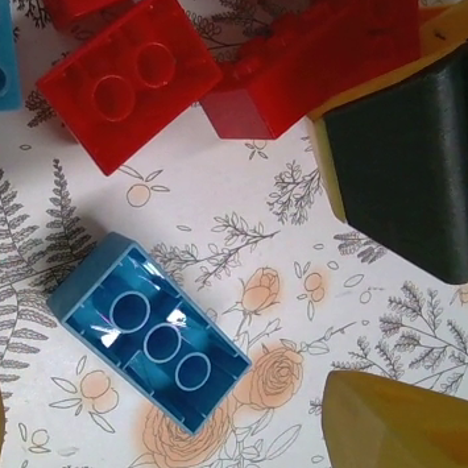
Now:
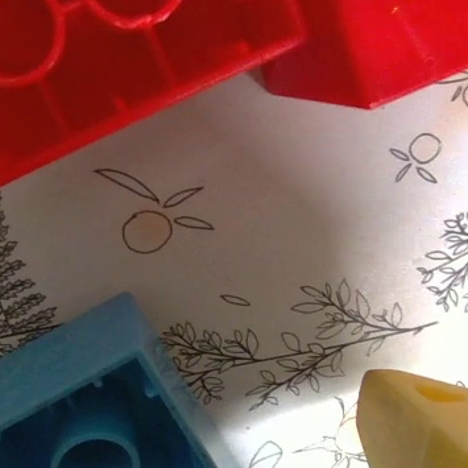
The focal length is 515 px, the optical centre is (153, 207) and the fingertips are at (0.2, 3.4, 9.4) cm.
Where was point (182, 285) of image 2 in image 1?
[157, 222]
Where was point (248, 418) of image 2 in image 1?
[197, 295]
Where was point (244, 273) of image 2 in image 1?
[186, 213]
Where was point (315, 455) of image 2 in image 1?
[234, 314]
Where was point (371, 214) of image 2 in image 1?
[241, 176]
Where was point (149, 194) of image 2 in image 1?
[138, 175]
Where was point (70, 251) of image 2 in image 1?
[102, 209]
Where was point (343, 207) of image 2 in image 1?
[228, 174]
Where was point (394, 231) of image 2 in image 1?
[253, 184]
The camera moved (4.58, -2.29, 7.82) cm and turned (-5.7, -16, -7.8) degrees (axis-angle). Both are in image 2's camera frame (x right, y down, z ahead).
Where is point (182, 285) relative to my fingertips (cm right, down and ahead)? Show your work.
Match in image 1: (157, 222)
Lens distortion: small
Corrected for the turn = (157, 222) rotated by (5.7, 16, 7.8) degrees = (306, 181)
Disparity in x = 306 - 182 = 124 px
Pixels from centre = 306 - 153 = 153 px
Depth = (focal length * move right - pixels from centre * move ahead) / disparity = (515 * 4.58 - 153 * 7.82) / 124 = (2358.7 - 1196.46) / 124 = 1162.24 / 124 = 9.4 cm
Right of the camera = (x - centre x) * depth / focal length = (182 - 153) * 9.4 / 515 = 0.5 cm
Down from the camera = (y - centre y) * depth / focal length = (285 - 207) * 9.4 / 515 = 1.4 cm
Offset = (right, down, depth) - fingertips = (0.5, 1.4, 9.4) - (0.2, 3.4, 9.4) = (0.3, -2.0, 0.0) cm
Would closing now pinch that exact spot? no
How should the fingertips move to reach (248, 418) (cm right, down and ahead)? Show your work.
Match in image 1: (197, 295)
Lens distortion: small
Corrected for the turn = (197, 295) rotated by (5.7, 16, 7.8) degrees = (338, 262)
Disparity in y = 262 - 418 = -156 px
Pixels from centre = 262 - 207 = 55 px
Depth = (focal length * move down - pixels from centre * move ahead) / disparity = (515 * (-2.29) - 55 * 7.82) / (-156) = (-1179.35 - 430.1) / (-156) = -1609.45 / (-156) = 10.3 cm
Right of the camera = (x - centre x) * depth / focal length = (248 - 153) * 10.3 / 515 = 1.9 cm
Down from the camera = (y - centre y) * depth / focal length = (418 - 207) * 10.3 / 515 = 4.2 cm
Offset = (right, down, depth) - fingertips = (1.9, 4.2, 10.3) - (0.2, 3.4, 9.4) = (1.7, 0.8, 0.9) cm
Would closing now pinch that exact spot? maybe
